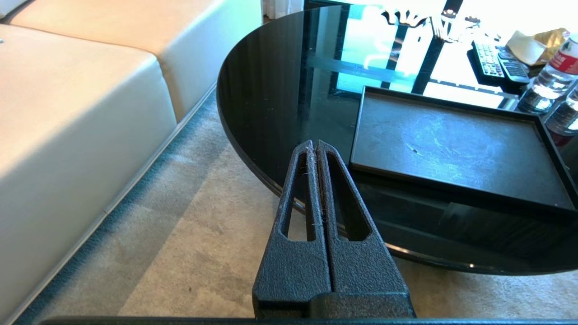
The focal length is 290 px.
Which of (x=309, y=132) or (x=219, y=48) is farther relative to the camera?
(x=219, y=48)

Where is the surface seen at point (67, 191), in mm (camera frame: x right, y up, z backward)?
(-486, -49, -641)

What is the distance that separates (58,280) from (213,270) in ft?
1.383

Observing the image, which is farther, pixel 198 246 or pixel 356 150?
pixel 198 246

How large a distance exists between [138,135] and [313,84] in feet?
1.696

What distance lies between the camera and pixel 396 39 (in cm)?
86.1

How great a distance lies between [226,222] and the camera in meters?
0.936

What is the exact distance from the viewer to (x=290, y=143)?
0.535 metres

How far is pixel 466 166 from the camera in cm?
51.0

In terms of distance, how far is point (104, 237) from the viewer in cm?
89.4

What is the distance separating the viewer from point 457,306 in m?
0.785

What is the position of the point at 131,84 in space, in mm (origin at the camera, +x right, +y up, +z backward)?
(-407, 217, -756)

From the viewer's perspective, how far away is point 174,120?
1006mm

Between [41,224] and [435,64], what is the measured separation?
3.234ft

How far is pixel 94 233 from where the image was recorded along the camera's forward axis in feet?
2.961

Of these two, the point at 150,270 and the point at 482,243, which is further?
the point at 150,270

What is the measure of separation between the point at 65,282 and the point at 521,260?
1029 mm

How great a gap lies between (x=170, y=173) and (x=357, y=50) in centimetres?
75.6

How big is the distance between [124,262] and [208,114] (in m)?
0.682

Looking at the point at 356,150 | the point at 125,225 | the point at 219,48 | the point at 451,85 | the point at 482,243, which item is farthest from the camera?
the point at 219,48

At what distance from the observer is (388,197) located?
1.527 feet

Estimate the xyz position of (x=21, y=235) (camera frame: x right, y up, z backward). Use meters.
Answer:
(-0.518, -0.130, -0.568)

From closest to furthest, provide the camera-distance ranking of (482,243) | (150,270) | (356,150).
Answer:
(482,243), (356,150), (150,270)
